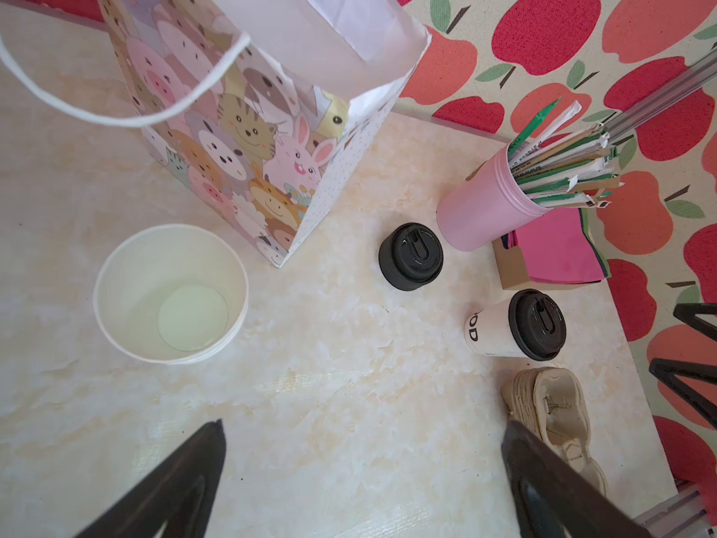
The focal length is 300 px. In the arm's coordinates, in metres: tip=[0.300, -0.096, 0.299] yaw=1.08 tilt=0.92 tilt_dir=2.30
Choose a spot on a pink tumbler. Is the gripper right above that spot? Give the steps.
Pink tumbler: pixel (487, 208)
Spot straight below the gripper: (260, 403)
Offset right in the picture ≈ 0.278 m
Offset up in the picture ≈ 0.242 m
Picture right, in the arm's axes = (cos(yaw), sin(yaw)) = (cos(1.08), sin(1.08)) = (0.471, 0.882)
Picture up, in the arm's axes = (-sin(yaw), cos(yaw)) = (-0.882, 0.471)
Move = offset right · picture right + offset up · picture up = 0.278 · (0.471, 0.882) + 0.242 · (-0.882, 0.471) = (-0.083, 0.359) m
New position = tip + move = (0.300, -0.096) + (-0.083, 0.359) = (0.217, 0.263) m
Distance to move = √((-0.083)² + 0.359²) = 0.368 m
Lined up (within 0.02 m)? 0.368 ≥ 0.02, so no
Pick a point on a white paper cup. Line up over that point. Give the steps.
White paper cup: pixel (170, 286)
Spot straight below the gripper: (260, 403)
Offset right in the picture ≈ -0.097 m
Offset up in the picture ≈ 0.095 m
Picture right, in the arm's axes = (cos(yaw), sin(yaw)) = (cos(1.08), sin(1.08)) = (0.471, 0.882)
Picture up, in the arm's axes = (-sin(yaw), cos(yaw)) = (-0.882, 0.471)
Move = offset right · picture right + offset up · picture up = -0.097 · (0.471, 0.882) + 0.095 · (-0.882, 0.471) = (-0.129, -0.041) m
New position = tip + move = (0.300, -0.096) + (-0.129, -0.041) = (0.171, -0.137) m
Distance to move = √((-0.129)² + (-0.041)²) = 0.135 m
Already lined up (within 0.02 m)? 0.135 ≥ 0.02, so no
